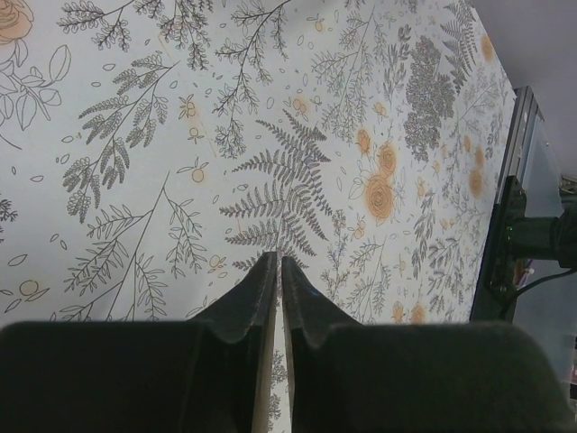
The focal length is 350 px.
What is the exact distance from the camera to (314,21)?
0.971ft

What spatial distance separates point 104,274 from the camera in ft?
0.62

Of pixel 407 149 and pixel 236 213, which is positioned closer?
pixel 236 213

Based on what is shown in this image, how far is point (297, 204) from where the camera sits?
276mm

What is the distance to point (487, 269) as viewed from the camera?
491mm

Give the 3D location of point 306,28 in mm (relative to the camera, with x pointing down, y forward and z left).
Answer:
(-158, 290, -20)

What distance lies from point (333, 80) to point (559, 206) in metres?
0.68

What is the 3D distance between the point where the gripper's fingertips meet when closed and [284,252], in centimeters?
11.7

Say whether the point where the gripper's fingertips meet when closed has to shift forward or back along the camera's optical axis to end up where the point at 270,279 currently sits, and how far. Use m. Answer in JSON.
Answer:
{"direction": "back", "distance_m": 0.026}

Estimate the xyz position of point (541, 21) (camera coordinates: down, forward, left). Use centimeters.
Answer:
(-29.3, 51.6, -38.3)

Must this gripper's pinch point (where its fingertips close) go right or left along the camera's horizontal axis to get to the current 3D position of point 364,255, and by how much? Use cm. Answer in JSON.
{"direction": "right", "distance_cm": 7.8}

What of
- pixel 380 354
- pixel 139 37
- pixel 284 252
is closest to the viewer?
pixel 380 354

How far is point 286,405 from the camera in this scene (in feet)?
0.86

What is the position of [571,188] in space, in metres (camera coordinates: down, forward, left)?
(-0.067, 0.765, -0.634)

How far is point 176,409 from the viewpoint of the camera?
1.34 inches

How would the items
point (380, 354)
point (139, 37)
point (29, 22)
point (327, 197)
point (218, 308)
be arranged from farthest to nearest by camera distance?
1. point (327, 197)
2. point (139, 37)
3. point (29, 22)
4. point (218, 308)
5. point (380, 354)

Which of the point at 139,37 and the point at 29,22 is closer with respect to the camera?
the point at 29,22

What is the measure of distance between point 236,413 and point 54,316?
0.15 meters

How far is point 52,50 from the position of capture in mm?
177

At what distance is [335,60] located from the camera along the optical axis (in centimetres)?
31.1

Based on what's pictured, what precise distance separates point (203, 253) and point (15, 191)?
0.10m

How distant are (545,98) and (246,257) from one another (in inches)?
26.48

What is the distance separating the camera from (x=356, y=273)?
12.46 inches

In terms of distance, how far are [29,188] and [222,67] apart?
0.14m

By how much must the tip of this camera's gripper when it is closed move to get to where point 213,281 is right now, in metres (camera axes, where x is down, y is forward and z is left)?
(0.022, 0.079, 0.043)

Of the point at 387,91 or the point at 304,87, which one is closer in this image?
the point at 304,87

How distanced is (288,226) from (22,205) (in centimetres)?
16.5
